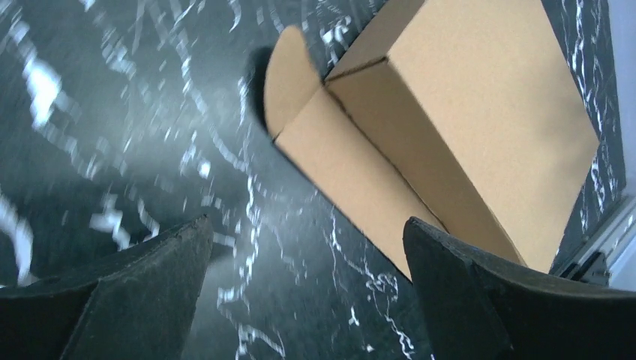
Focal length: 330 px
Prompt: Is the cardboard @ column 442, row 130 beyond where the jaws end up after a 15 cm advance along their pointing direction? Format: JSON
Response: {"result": false}

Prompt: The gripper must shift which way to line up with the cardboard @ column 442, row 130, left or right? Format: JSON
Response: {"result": "right"}

